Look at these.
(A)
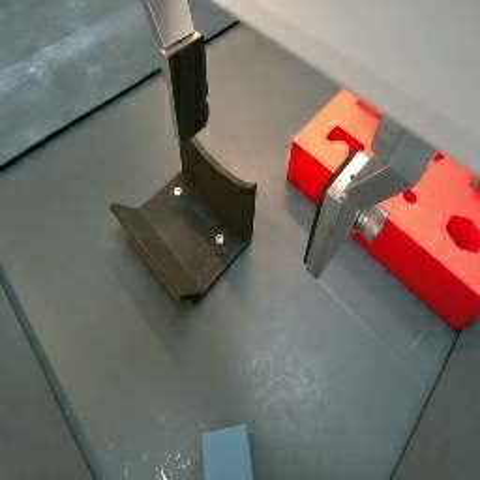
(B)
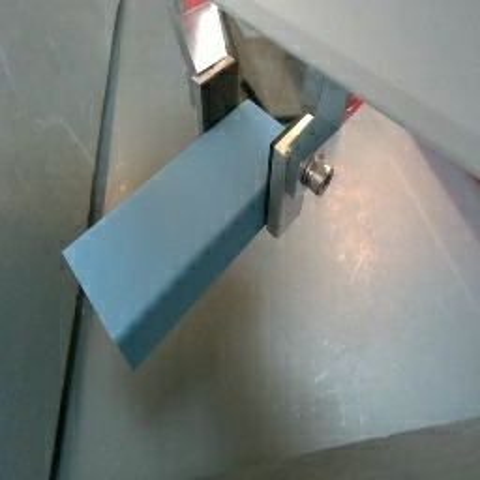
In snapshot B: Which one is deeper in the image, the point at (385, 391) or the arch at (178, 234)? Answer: The more distant is the point at (385, 391).
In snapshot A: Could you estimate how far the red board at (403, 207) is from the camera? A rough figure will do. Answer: 12 inches.
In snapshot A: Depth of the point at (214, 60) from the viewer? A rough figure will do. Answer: Close to 20 inches.
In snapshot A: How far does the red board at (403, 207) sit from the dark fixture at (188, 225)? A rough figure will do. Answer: It comes to 9 inches.
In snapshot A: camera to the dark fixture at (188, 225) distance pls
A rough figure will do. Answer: That's 14 inches.
